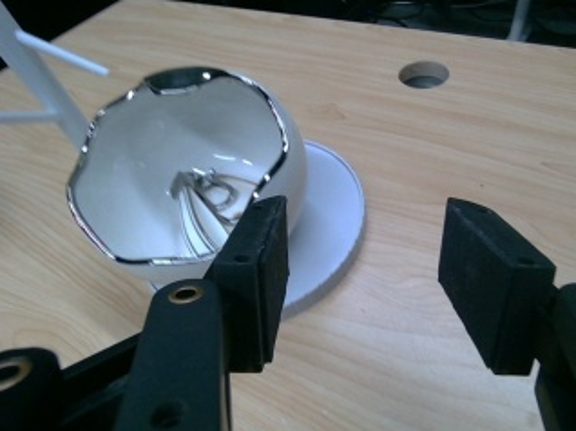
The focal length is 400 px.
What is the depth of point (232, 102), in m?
0.24
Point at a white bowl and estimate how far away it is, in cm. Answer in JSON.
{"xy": [192, 147], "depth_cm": 28.1}
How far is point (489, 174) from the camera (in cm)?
30.1
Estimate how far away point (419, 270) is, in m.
0.26
